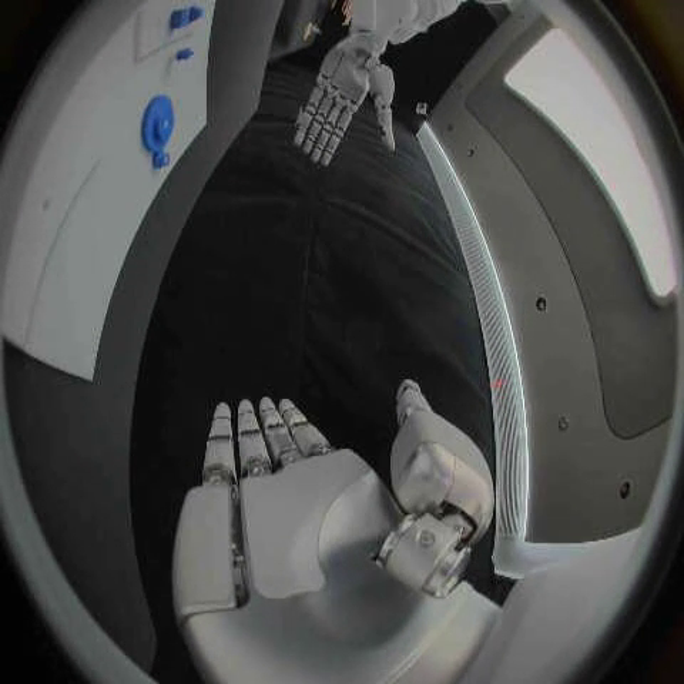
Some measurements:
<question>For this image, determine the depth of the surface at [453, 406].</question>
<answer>824mm</answer>
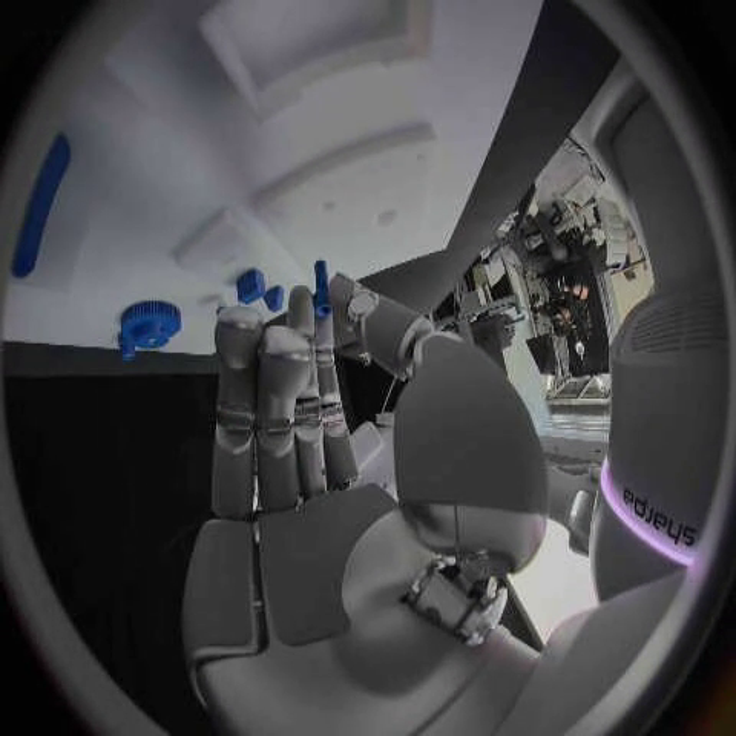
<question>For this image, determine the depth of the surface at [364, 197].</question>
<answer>122mm</answer>
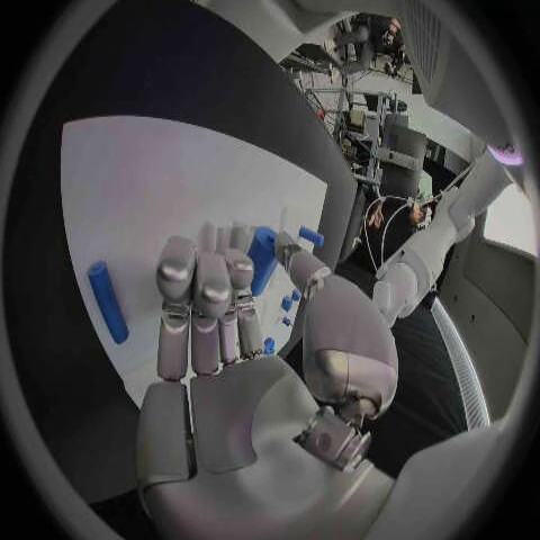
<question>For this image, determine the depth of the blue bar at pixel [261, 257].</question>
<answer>153mm</answer>
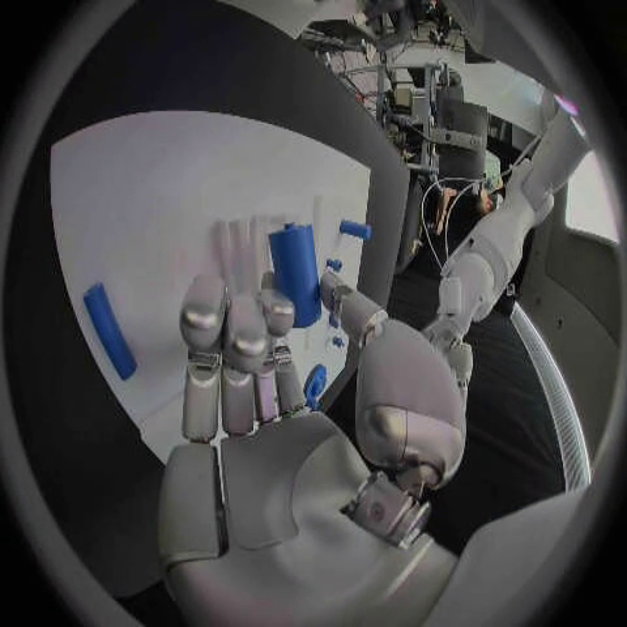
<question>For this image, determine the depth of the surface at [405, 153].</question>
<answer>1077mm</answer>
